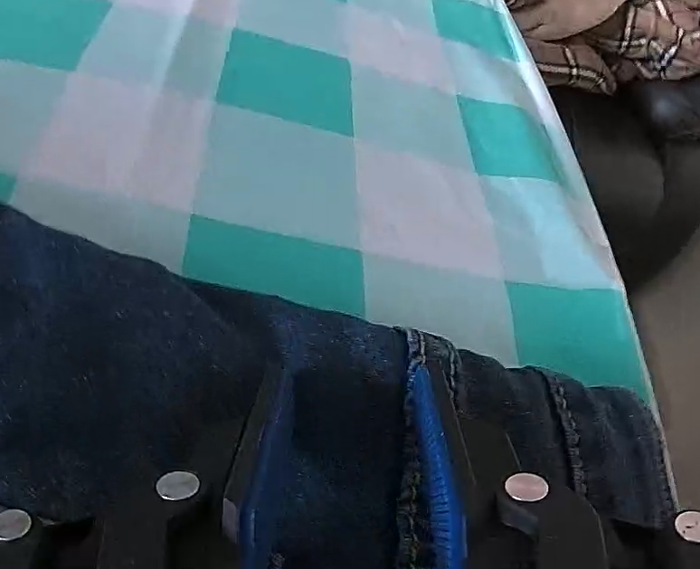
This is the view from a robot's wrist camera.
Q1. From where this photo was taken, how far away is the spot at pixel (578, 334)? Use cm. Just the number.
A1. 18.5

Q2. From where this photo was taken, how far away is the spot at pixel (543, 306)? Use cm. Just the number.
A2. 18.8

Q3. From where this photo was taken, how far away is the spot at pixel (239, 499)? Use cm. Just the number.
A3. 7.7

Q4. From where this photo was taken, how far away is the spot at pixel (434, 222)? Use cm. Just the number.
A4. 19.2

